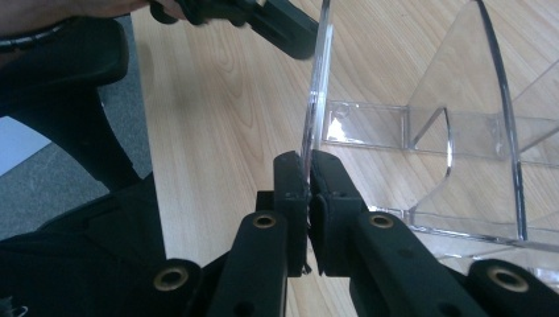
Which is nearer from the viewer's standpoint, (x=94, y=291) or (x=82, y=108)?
(x=94, y=291)

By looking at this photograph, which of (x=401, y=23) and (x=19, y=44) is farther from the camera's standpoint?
(x=401, y=23)

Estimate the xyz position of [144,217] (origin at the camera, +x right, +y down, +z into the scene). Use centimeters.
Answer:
(-15.8, 7.0, 33.5)

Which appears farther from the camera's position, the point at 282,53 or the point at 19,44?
the point at 282,53

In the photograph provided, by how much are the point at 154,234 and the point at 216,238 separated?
0.130 metres

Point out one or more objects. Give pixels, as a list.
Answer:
- rack (460, 99)

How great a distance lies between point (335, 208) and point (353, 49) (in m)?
0.277

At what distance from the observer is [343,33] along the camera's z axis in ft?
1.059

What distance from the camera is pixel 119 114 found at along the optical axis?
1087 millimetres

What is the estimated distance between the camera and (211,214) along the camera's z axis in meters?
0.244

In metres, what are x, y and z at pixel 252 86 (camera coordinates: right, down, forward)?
(-0.028, -0.075, 0.301)

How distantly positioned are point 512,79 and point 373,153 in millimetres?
161

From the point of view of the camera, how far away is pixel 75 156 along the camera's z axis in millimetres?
411

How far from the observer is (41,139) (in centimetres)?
102.1

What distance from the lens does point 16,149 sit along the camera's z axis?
0.989 m

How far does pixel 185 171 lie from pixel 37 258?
0.181 m

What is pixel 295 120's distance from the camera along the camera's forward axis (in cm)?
27.7

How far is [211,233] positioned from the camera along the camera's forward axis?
0.238 metres
